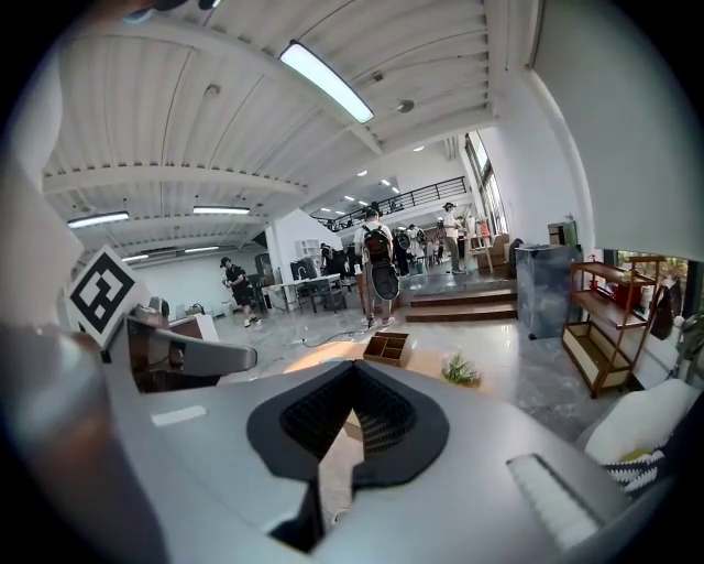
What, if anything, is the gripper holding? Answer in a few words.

Nothing

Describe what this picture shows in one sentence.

A fisheye view over a gripper shows a bright, white-walled indoor space with several people, desks, low steps, a wooden shelf rack and a small green plant.

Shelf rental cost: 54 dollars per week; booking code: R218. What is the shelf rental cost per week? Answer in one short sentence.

The shelf rental costs 54 dollars per week.

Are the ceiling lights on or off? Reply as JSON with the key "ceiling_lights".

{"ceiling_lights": "on"}

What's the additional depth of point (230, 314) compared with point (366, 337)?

The depth of point (230, 314) exceeds that of point (366, 337) by 282 centimetres.

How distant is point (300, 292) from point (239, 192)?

Measured in 3D, the distance from point (239, 192) to point (300, 292) is 272 centimetres.

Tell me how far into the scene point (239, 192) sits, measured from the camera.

Seen from the camera, point (239, 192) lies at a depth of 279 centimetres.

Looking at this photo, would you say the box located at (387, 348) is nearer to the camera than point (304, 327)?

yes

